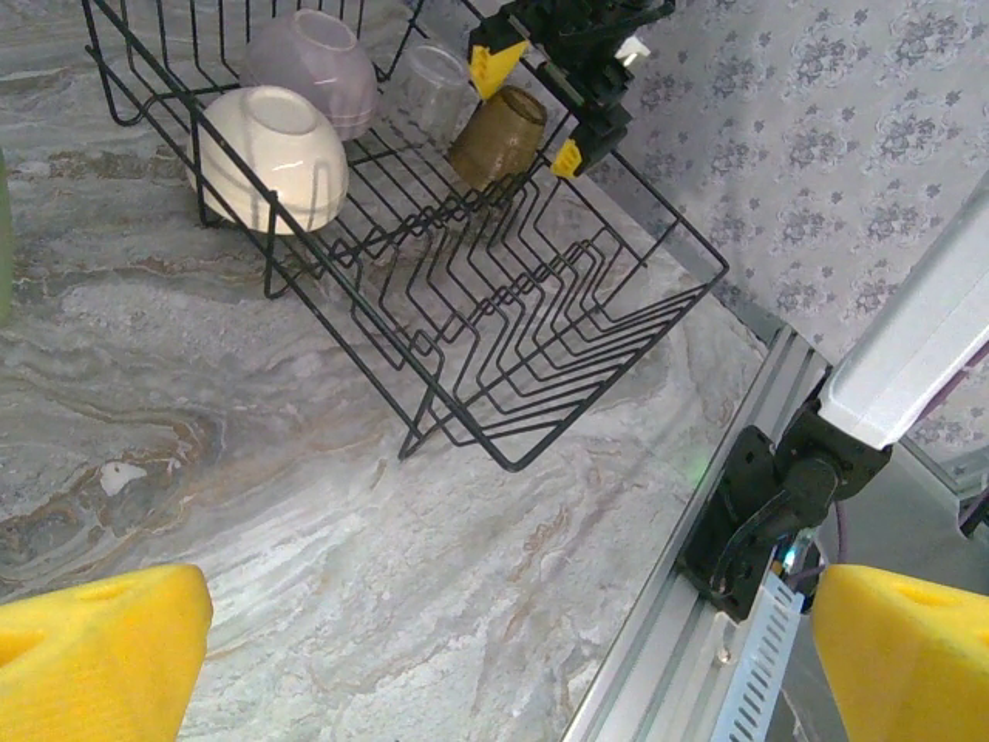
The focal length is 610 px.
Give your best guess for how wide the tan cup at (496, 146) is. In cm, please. approx. 7 cm
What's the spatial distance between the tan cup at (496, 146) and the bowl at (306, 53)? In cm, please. approx. 17 cm
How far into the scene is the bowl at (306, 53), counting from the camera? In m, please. approx. 0.47 m
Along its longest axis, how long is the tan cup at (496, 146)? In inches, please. approx. 4 in
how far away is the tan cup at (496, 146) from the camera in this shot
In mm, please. approx. 536 mm
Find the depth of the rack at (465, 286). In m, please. approx. 0.53 m
